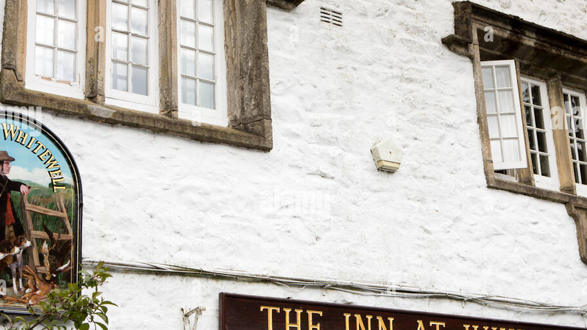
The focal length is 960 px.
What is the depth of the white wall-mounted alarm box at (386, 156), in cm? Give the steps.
Endpoints: (387, 139), (387, 172)
Real size ≈ 26.3 cm
Apparent size = 172 − 139 = 33 px
Depth = focal length × real size ÷ apparent size = 960 × 26.3 ÷ 33 = 765.1 cm
